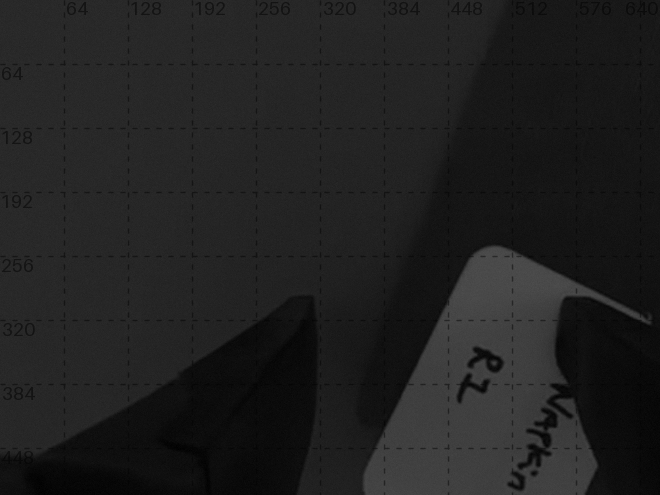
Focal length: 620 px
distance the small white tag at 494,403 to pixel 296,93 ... 6.7cm.
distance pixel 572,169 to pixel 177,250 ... 7.5cm.
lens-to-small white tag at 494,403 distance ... 10.9cm.
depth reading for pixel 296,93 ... 11.5cm.
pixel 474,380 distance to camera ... 11.0cm.
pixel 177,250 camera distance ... 12.1cm.
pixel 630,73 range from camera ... 10.6cm.
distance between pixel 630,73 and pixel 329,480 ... 9.2cm.
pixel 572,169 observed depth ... 10.9cm.
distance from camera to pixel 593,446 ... 10.0cm.
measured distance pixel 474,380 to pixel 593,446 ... 2.2cm.
